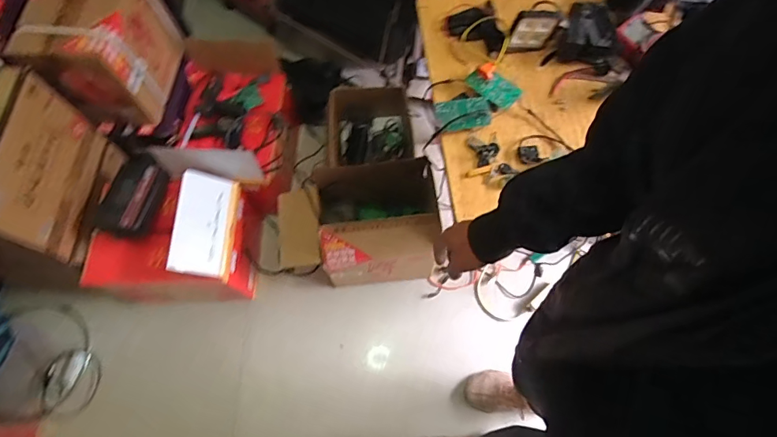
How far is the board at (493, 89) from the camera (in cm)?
106.0
